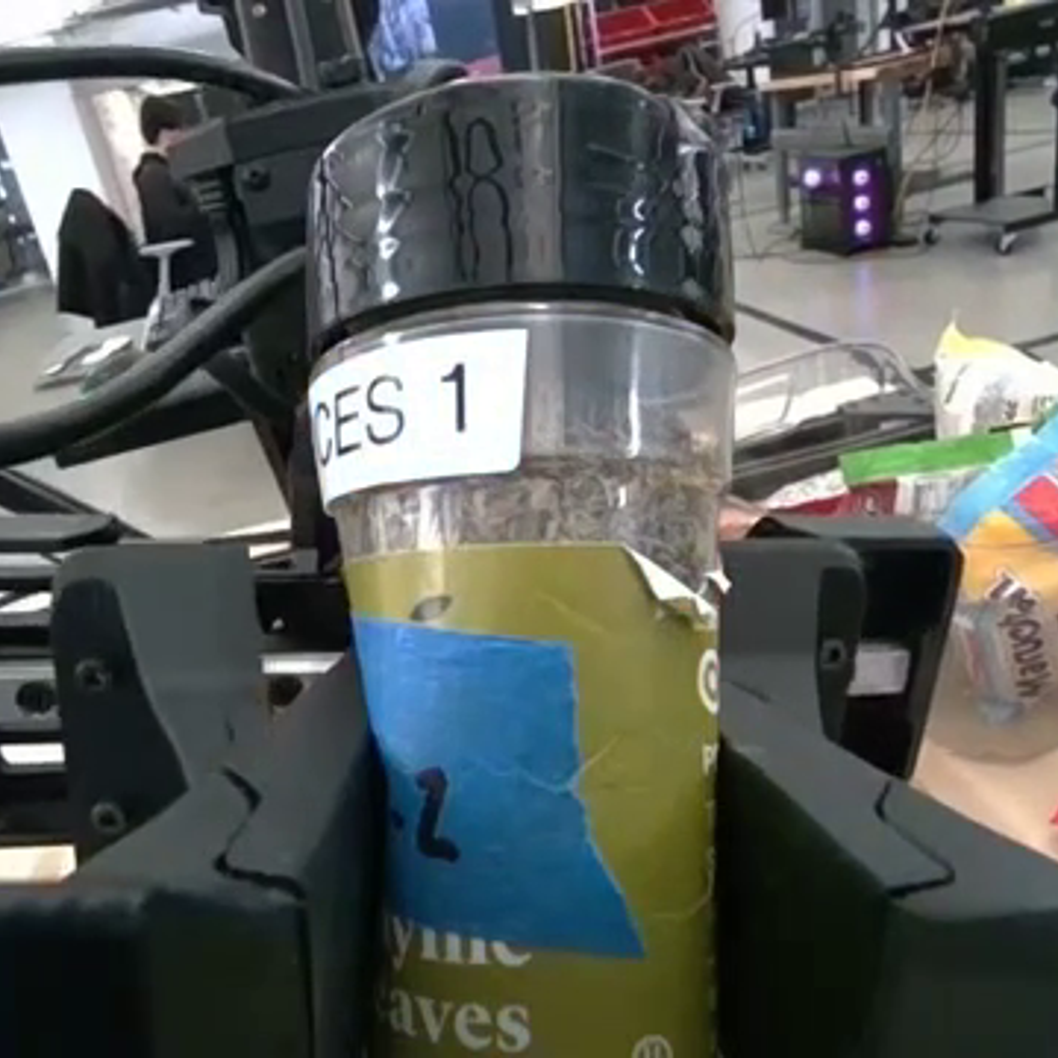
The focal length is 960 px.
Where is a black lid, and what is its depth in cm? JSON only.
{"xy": [527, 186], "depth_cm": 7.9}
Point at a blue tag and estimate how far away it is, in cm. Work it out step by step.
Pixel: (501, 877)
Edge pixels: (478, 635), (518, 944)
Size in pixels = sqrt((518 - 478)^2 + (944 - 635)^2) = 312 px
Real size ≈ 2.5 cm
Distance = focal length * real size / size in pixels = 960 * 2.5 / 312 = 7.7 cm
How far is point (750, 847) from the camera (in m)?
0.076
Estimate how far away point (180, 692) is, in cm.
13.2
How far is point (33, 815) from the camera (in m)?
0.170
